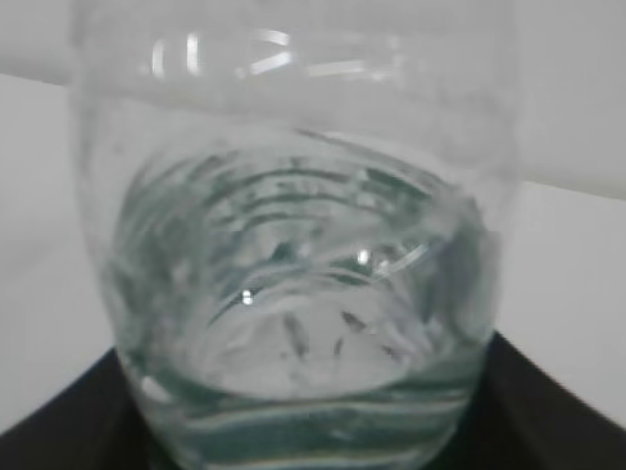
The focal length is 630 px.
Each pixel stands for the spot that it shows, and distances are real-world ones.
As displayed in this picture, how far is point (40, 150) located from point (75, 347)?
0.251 m

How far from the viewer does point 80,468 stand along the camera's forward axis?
0.226 ft

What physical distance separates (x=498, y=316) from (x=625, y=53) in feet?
0.688

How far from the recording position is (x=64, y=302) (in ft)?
1.237

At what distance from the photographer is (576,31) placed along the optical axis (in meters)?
0.431

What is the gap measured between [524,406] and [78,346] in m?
0.310

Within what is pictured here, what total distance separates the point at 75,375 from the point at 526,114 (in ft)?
1.184

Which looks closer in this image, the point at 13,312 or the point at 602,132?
the point at 13,312

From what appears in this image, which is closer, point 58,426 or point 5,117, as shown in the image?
point 58,426

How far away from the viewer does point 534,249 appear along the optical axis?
42.8 cm

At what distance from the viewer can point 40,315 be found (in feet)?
1.208

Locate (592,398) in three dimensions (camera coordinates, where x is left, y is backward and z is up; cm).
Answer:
(-13.9, -32.3, -8.1)

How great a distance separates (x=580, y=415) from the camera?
8.1 cm

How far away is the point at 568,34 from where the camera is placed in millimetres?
434

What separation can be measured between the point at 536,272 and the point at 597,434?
0.349 meters

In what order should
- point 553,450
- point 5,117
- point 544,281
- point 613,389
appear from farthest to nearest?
1. point 5,117
2. point 544,281
3. point 613,389
4. point 553,450

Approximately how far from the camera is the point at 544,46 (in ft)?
1.460

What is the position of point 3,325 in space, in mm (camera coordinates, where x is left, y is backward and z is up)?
(174, -361, -50)

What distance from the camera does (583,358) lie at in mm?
346

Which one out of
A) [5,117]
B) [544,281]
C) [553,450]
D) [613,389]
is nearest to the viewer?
[553,450]

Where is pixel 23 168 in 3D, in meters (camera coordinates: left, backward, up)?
(0.234, -0.509, 0.054)

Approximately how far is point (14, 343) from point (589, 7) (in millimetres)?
414
